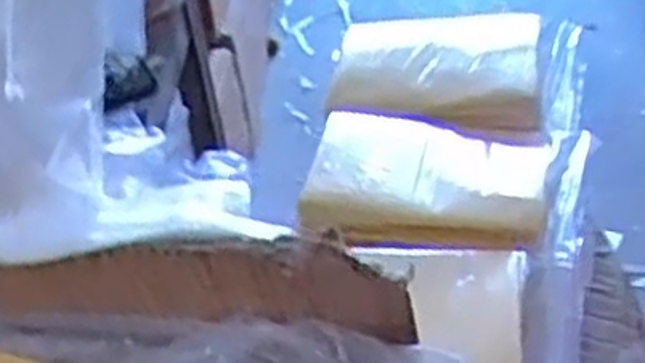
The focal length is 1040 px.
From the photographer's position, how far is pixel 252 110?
150.0 cm

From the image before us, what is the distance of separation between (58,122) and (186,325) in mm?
166

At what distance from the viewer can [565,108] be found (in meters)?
1.035

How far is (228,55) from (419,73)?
47.0 centimetres

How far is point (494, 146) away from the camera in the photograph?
92.0 centimetres

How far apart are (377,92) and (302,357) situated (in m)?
0.476

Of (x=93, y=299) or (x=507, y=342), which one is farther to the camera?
(x=507, y=342)

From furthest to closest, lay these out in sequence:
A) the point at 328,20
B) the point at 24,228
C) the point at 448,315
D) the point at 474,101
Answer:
the point at 328,20
the point at 474,101
the point at 448,315
the point at 24,228

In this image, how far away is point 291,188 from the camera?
1.468m

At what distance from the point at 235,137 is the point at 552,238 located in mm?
717

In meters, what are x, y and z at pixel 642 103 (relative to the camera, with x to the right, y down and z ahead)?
(0.482, -0.117, 1.545)

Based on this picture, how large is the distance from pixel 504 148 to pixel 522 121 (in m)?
0.074

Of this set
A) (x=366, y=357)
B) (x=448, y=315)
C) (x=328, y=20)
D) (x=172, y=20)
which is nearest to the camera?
(x=366, y=357)

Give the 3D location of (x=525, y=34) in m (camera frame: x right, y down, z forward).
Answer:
(0.209, -0.151, 1.066)

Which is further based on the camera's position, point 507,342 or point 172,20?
point 172,20

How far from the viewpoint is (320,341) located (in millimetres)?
568

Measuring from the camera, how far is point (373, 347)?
571mm

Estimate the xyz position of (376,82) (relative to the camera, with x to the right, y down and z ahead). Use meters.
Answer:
(0.053, -0.096, 1.016)

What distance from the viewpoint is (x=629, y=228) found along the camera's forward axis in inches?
54.06

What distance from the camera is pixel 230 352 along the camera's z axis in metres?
0.583

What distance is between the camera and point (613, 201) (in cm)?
138.9

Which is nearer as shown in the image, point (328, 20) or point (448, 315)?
point (448, 315)

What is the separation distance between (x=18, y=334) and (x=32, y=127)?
0.196 meters
